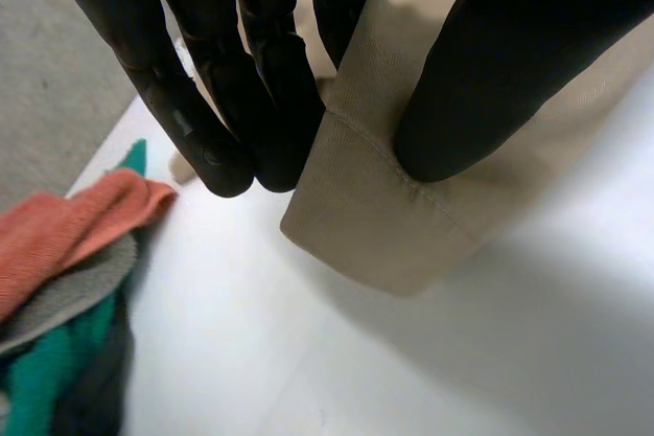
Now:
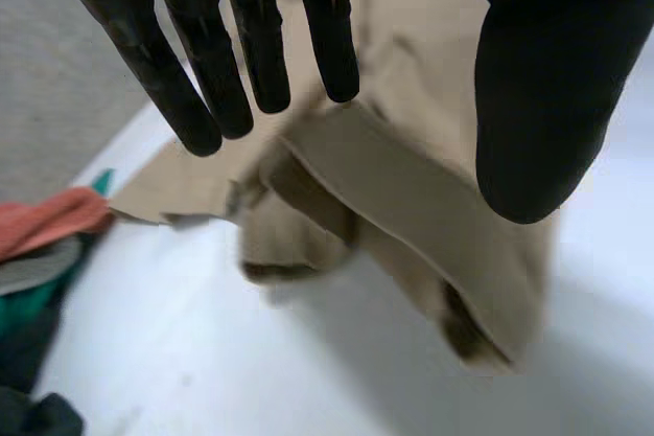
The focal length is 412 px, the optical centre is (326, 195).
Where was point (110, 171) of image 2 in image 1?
[143, 142]
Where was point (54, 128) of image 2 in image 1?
[65, 94]
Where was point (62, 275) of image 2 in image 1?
[122, 282]
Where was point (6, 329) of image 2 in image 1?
[79, 365]
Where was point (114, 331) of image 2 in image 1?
[218, 367]
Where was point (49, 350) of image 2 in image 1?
[132, 381]
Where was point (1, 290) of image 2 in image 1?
[61, 316]
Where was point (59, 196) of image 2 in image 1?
[99, 184]
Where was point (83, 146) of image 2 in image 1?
[100, 113]
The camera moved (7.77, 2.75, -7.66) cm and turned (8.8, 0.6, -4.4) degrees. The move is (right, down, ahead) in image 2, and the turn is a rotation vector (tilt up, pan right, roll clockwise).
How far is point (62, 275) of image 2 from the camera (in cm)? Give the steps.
In image 1: (122, 282)
Lens distortion: small
Corrected for the turn = (122, 282) rotated by (-8.8, -0.6, 4.4) degrees = (99, 334)
Disparity in y = 334 − 275 = 59 px
Pixels from centre = 334 − 195 = 139 px
Depth = (focal length × move down − pixels from centre × move ahead) / disparity = (412 × 2.75 − 139 × (-7.66)) / 59 = (1133 − (-1064.74)) / 59 = 2197.74 / 59 = 37.2 cm
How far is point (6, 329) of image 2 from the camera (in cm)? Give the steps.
In image 1: (79, 365)
Lens distortion: small
Corrected for the turn = (79, 365) rotated by (-8.8, -0.6, 4.4) degrees = (38, 424)
Disparity in y = 424 − 329 = 95 px
Pixels from centre = 424 − 195 = 229 px
Depth = (focal length × move down − pixels from centre × move ahead) / disparity = (412 × 2.75 − 229 × (-7.66)) / 95 = (1133 − (-1754.14)) / 95 = 2887.14 / 95 = 30.4 cm
